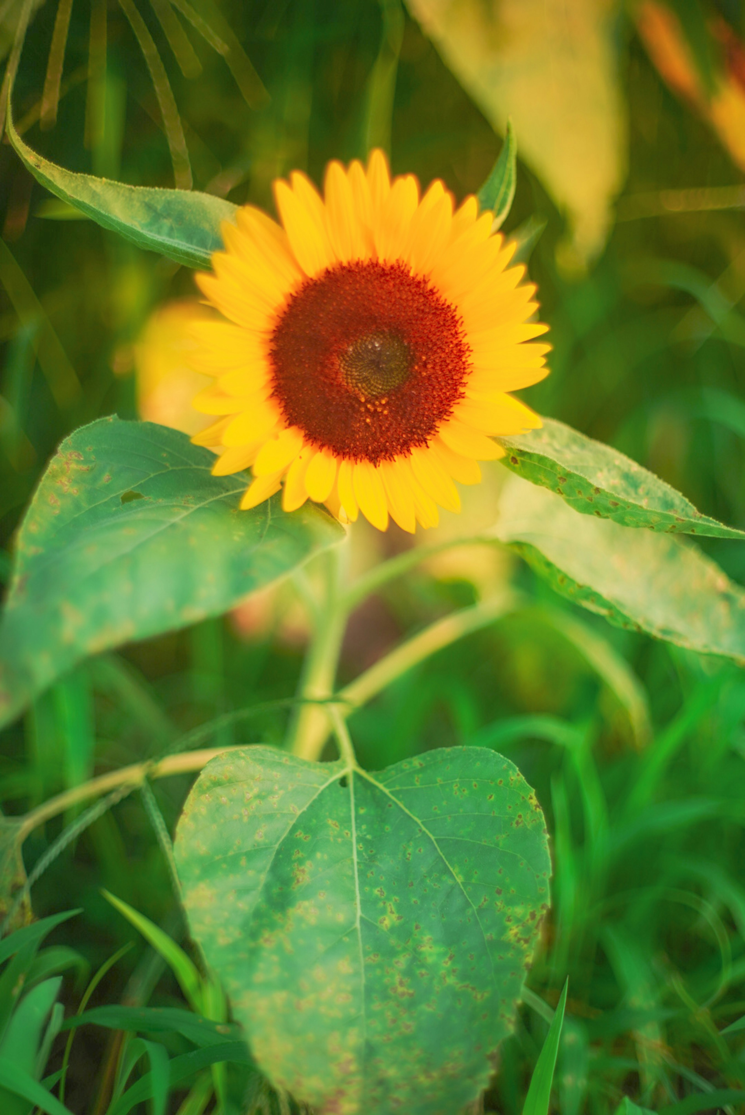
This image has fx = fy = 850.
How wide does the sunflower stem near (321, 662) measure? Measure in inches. 0.5 in
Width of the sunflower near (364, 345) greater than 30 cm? No
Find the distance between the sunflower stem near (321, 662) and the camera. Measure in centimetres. 36.1 cm
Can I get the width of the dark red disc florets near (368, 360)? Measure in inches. 2.7 in
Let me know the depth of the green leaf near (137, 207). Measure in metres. 0.273 m
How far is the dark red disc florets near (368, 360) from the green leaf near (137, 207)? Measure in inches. 3.5 in
